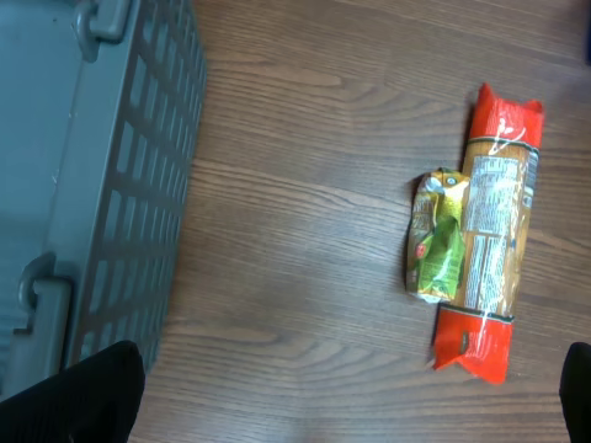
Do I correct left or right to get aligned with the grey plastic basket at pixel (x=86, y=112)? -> left
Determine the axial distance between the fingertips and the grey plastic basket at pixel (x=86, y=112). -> 11.2 cm
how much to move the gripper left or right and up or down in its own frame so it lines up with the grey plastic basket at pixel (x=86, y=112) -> left by 11.7 cm; up by 3.8 cm
